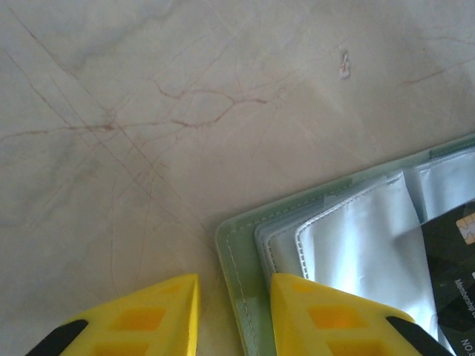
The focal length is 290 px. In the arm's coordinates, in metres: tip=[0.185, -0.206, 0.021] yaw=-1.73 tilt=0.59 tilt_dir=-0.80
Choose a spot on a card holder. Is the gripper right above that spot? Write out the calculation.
Card holder: pixel (245, 245)
Spot straight below the gripper: (233, 287)
Error right in the image ~ 0.004 m
Error up in the image ~ 0.013 m
Image right, in the arm's axes = (cos(yaw), sin(yaw)) = (cos(-1.73), sin(-1.73)) = (-0.159, -0.987)
Image up, in the arm's axes = (-sin(yaw), cos(yaw)) = (0.987, -0.159)
Move = error right * image right + error up * image up = 0.004 * (-0.159, -0.987) + 0.013 * (0.987, -0.159) = (0.012, -0.006) m
Target = tip + move = (0.185, -0.206) + (0.012, -0.006) = (0.197, -0.212) m
Distance to move = sqrt(0.012**2 + (-0.006)**2) = 0.013 m
Lined up (within 0.02 m)? 0.013 < 0.02, so yes
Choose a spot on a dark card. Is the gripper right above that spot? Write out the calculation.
Dark card: pixel (448, 260)
Spot straight below the gripper: (233, 287)
Error right in the image ~ 0.085 m
Error up in the image ~ 0.002 m
Image right, in the arm's axes = (cos(yaw), sin(yaw)) = (cos(-1.73), sin(-1.73)) = (-0.159, -0.987)
Image up, in the arm's axes = (-sin(yaw), cos(yaw)) = (0.987, -0.159)
Move = error right * image right + error up * image up = 0.085 * (-0.159, -0.987) + 0.002 * (0.987, -0.159) = (-0.012, -0.084) m
Target = tip + move = (0.185, -0.206) + (-0.012, -0.084) = (0.173, -0.290) m
Distance to move = sqrt((-0.012)**2 + (-0.084)**2) = 0.085 m
Lined up (within 0.02 m)? 0.085 >= 0.02, so no
